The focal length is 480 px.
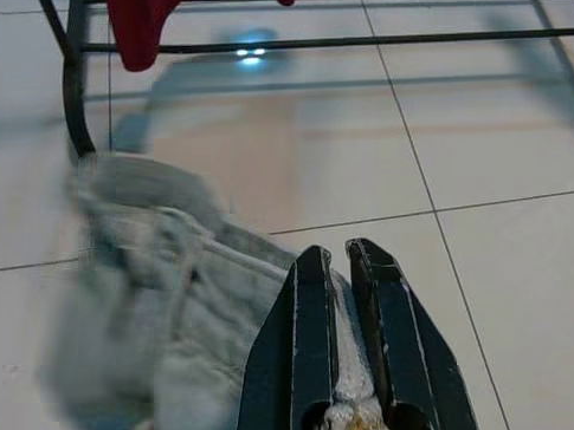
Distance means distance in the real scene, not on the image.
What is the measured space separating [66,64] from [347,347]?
0.785m

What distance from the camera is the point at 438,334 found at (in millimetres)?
82

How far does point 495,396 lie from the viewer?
704mm

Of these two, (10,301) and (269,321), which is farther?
(10,301)

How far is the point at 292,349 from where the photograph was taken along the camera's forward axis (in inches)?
3.06

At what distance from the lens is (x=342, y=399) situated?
70 mm

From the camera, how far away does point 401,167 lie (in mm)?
849

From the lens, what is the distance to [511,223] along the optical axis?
82.8 cm

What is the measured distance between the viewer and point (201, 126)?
0.846 m

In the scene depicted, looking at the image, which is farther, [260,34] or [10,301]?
[260,34]

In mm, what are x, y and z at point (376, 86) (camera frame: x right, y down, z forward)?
(176, -251, 915)

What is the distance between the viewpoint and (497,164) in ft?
2.870

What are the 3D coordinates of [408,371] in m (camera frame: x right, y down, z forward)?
(0.019, 0.024, 0.073)

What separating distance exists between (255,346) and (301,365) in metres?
0.016

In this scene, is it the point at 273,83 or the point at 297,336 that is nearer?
the point at 297,336

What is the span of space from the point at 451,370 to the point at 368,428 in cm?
1.8

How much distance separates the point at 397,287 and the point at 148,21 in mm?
668

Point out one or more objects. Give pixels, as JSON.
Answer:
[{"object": "grey cloth", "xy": [165, 300]}]
